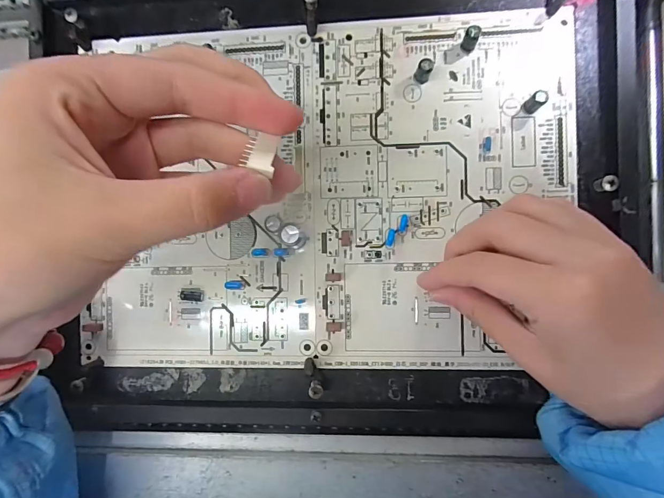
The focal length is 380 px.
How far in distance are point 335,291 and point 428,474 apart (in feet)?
0.362

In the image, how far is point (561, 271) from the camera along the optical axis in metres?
0.152

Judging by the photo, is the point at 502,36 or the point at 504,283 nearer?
the point at 504,283

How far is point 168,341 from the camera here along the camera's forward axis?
0.220m

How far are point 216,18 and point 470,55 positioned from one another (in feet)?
0.489

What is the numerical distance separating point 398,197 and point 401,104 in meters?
0.053

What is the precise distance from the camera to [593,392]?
6.25 inches

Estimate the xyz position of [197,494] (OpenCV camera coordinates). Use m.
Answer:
(-0.076, 0.138, 0.202)

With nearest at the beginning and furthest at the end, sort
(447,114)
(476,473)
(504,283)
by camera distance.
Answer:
(504,283) → (476,473) → (447,114)

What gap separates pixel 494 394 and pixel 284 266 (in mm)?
137

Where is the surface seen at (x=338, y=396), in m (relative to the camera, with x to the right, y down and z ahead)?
(0.003, 0.086, 0.216)

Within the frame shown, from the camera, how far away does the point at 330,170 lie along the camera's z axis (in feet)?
0.741

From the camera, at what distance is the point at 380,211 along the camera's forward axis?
223 millimetres

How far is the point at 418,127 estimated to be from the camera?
8.91 inches

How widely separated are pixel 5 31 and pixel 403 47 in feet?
0.948

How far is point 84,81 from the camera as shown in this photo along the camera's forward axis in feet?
0.345

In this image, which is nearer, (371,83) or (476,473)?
(476,473)

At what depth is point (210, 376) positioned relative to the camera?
0.218 meters

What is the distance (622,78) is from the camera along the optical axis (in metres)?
0.216

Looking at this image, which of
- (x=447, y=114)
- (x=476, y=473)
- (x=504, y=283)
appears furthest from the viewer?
(x=447, y=114)

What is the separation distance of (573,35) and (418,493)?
0.864 ft

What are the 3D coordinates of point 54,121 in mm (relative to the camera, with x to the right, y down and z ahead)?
(-76, -35, 102)
